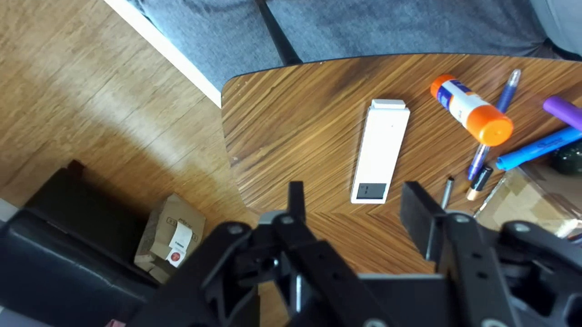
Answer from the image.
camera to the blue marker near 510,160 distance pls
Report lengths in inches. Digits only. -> 16
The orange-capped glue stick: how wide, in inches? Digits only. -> 1
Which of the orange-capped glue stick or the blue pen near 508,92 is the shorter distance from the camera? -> orange-capped glue stick
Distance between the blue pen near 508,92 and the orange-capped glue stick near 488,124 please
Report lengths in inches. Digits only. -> 5
